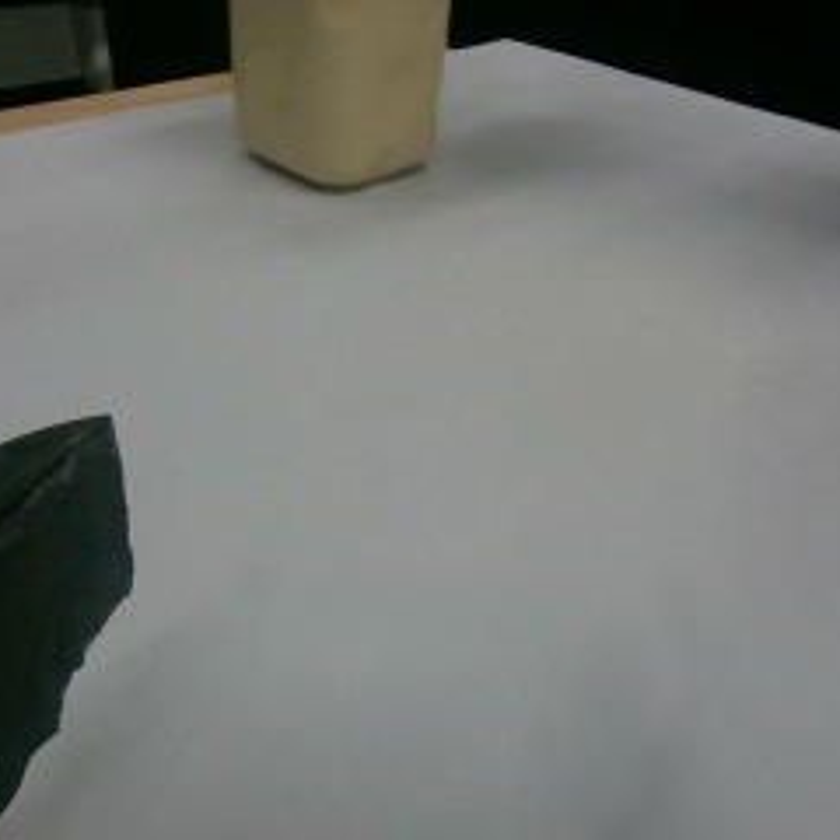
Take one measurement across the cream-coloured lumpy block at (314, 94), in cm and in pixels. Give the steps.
Actual span ≈ 9.9 cm
Edges: (236, 94), (439, 94)
Apparent span = 439 − 236 = 203 px
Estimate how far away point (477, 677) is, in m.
0.17
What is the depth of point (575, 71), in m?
0.60
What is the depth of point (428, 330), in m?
0.28
